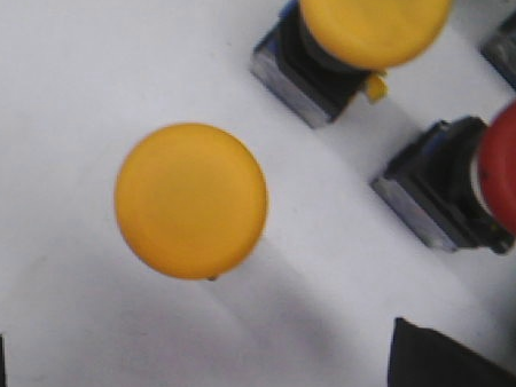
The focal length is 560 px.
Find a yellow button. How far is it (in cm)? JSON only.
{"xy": [190, 187], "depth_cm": 13.7}
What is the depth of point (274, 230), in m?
0.213
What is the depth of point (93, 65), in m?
0.211
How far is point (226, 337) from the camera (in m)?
0.213
